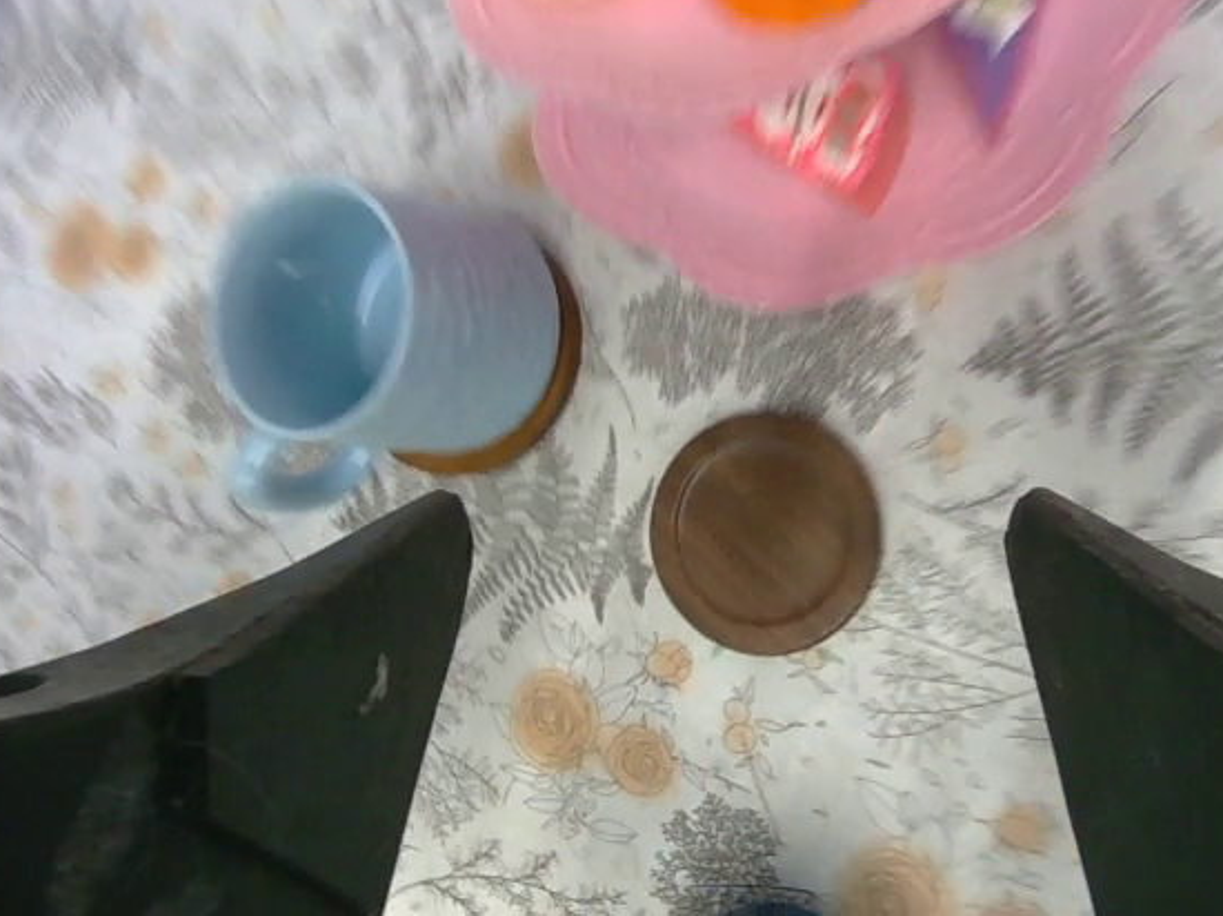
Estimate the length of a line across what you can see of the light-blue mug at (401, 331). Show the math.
Real size ≈ 12.1 cm
Edge pixels: (214, 356), (556, 312)
Size in pixels = √((556 - 214)² + (356 - 312)²) = 345 px
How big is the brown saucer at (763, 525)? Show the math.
Real size ≈ 8.9 cm
Edge pixels: (764, 414), (764, 654)
Size in pixels = 654 - 414 = 240 px
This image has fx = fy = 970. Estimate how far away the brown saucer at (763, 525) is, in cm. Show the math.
Depth = focal length · real size / size in pixels = 970 · 8.9 / 240 = 36.0 cm
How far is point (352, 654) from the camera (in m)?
0.11
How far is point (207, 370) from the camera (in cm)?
46.4
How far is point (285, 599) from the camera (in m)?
0.10
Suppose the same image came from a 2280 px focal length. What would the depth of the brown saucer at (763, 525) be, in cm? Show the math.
Depth = focal length · real size / size in pixels = 2280 · 8.9 / 240 = 84.5 cm
